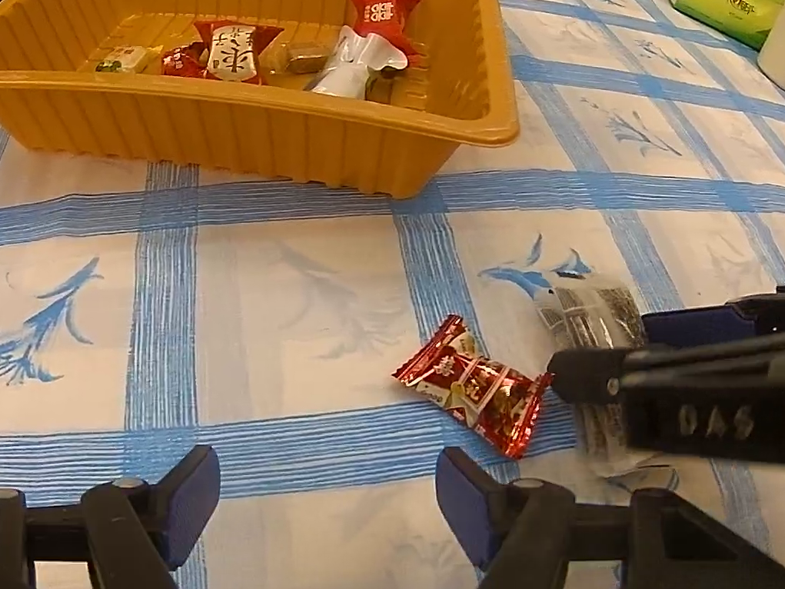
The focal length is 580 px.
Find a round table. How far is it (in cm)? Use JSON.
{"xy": [267, 308], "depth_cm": 22.5}
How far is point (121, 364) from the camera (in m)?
0.207
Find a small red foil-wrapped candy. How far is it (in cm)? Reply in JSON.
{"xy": [470, 387], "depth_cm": 19.7}
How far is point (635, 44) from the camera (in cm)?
39.6
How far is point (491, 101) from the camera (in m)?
0.208
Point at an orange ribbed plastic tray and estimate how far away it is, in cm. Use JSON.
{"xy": [221, 131], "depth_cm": 23.3}
